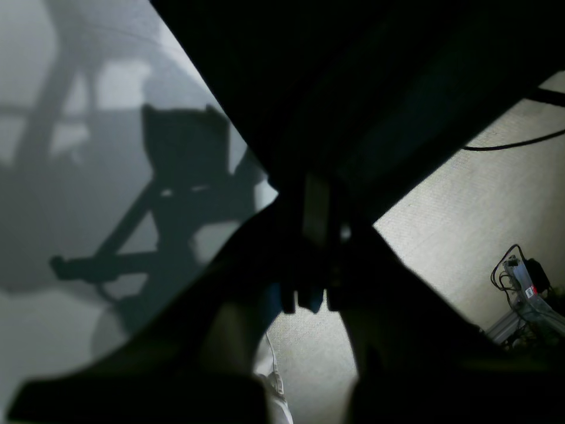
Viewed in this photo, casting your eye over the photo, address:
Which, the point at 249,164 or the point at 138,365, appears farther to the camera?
the point at 249,164

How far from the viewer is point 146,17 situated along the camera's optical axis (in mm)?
145

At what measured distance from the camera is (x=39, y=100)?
0.149 metres

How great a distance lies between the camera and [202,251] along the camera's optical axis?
0.681 ft

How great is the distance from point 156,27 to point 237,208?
10.1cm

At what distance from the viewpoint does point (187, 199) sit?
0.190 metres

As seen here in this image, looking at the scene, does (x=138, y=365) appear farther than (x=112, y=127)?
No

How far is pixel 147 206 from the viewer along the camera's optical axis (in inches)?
7.29

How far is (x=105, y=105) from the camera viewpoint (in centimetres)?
15.5

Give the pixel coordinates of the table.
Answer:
(12, 118)

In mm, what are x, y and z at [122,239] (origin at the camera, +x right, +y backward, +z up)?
(-91, -191, -16)

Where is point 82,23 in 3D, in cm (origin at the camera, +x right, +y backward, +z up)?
(-8.3, -14.0, 7.8)

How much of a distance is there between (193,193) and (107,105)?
0.060 m

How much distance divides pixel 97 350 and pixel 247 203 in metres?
0.144

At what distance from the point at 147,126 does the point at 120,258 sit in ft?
0.269

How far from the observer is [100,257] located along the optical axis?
0.192 meters

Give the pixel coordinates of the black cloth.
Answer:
(371, 88)

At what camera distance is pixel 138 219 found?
0.613ft

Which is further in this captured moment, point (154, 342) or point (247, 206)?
point (247, 206)
